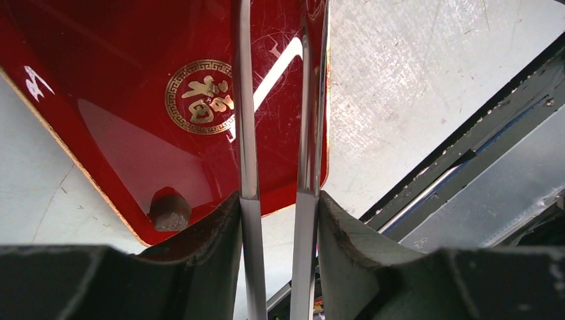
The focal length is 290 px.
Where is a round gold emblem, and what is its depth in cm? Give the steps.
Position in the image: (198, 103)
Edges: (196, 60), (200, 134)
Size in pixels = sqrt((200 - 196)^2 + (134 - 60)^2) = 74 px
Actual size ≈ 5.3 cm
Depth = focal length * actual size / size in pixels = 290 * 5.3 / 74 = 20.8 cm
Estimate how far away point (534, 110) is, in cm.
36.9
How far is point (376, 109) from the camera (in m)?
0.27
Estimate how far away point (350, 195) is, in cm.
33.8
